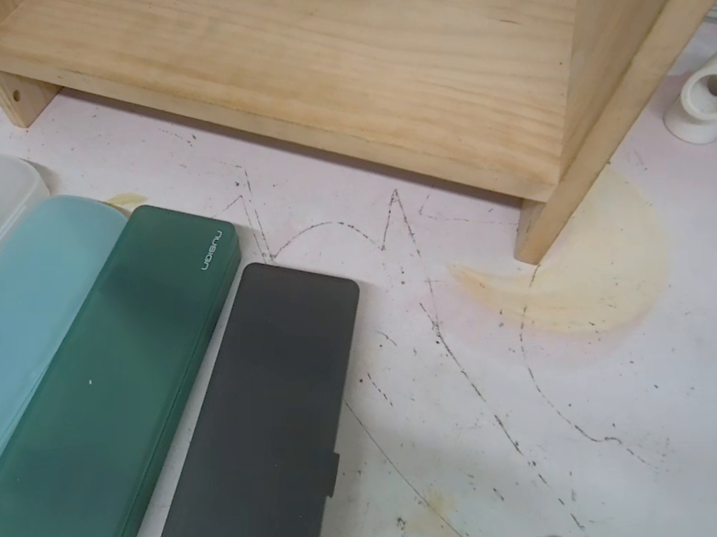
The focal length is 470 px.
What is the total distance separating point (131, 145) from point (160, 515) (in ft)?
0.820

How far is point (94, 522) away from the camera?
0.192m

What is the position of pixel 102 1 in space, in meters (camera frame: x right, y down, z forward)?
(-0.183, -0.177, 0.325)

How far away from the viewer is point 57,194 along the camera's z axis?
0.316 m

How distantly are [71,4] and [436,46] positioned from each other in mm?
255

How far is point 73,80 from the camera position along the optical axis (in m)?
0.292

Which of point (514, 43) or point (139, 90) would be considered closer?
point (139, 90)

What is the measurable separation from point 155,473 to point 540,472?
193 millimetres

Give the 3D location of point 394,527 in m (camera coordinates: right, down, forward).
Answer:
(0.017, 0.118, 0.226)

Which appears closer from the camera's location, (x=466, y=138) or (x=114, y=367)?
(x=114, y=367)

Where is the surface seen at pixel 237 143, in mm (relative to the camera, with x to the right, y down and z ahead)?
(-94, -87, 353)

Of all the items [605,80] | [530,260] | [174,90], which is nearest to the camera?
[605,80]

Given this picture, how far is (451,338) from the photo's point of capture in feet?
0.927

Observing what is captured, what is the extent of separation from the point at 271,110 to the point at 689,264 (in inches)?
10.79

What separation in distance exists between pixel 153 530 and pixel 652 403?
269 mm

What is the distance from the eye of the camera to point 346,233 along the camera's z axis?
317mm

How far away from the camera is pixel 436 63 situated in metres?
0.307

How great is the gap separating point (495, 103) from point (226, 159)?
7.28 inches

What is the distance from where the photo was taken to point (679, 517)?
0.793ft

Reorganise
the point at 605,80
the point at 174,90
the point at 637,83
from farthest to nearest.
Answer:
the point at 174,90
the point at 605,80
the point at 637,83

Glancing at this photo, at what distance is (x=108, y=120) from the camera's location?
0.359 meters

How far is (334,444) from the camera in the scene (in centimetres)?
22.0

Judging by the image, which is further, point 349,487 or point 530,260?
point 530,260
